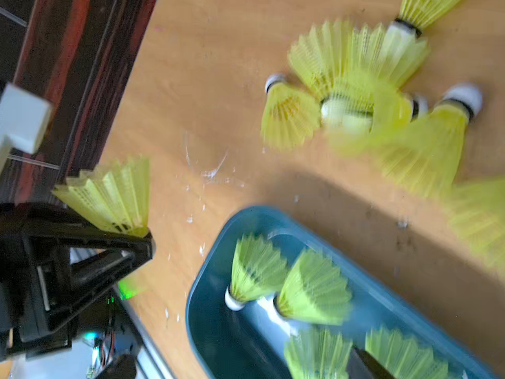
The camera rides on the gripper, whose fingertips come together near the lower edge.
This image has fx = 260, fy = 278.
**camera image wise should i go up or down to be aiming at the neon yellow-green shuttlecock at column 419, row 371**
down

